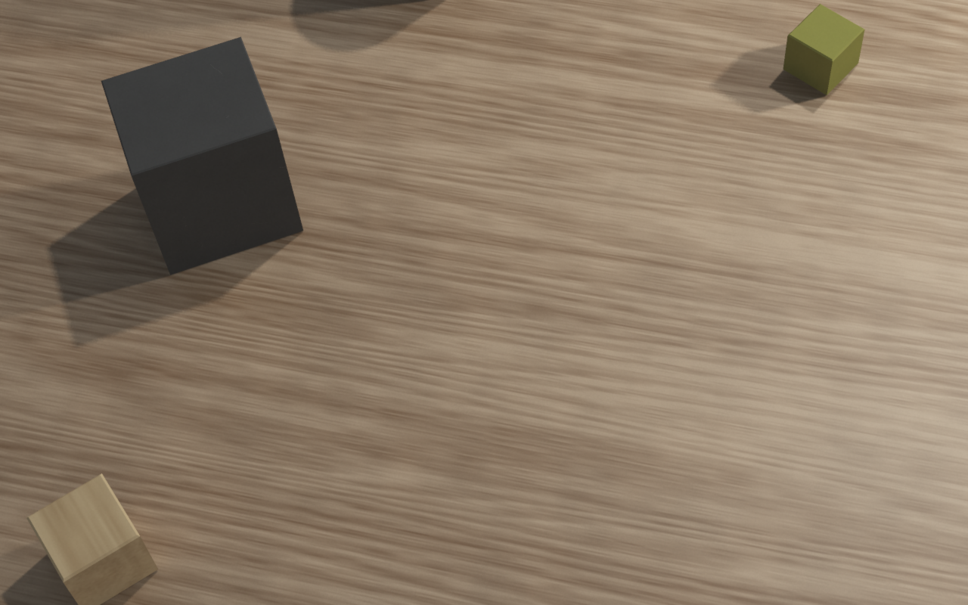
the box seen at (203,154) estimated length	5 inches
distance from camera to the block seen at (92,543)	33 inches
the cube seen at (823,49) camera distance	39 inches
true width of the box seen at (203,154)	3 inches
